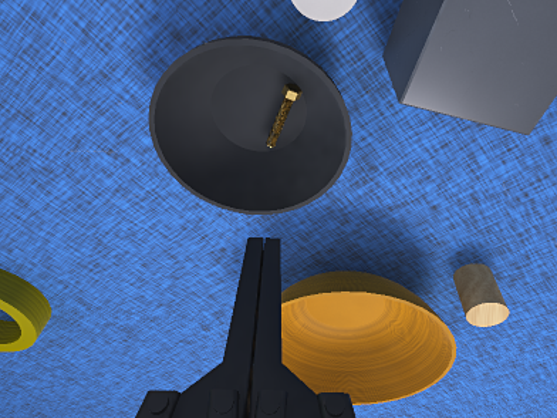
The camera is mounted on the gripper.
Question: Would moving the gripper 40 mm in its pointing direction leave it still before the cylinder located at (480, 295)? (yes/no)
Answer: yes

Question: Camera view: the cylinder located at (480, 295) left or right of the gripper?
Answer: Right, judging by the image.

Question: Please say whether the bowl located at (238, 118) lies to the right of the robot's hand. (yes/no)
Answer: no

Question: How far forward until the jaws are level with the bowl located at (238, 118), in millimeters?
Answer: The bowl located at (238, 118) is 113 mm ahead.

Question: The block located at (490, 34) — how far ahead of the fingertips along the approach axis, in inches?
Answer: Around 2.1 in to go.

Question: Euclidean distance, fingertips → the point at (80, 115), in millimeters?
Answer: Approximately 177 mm.

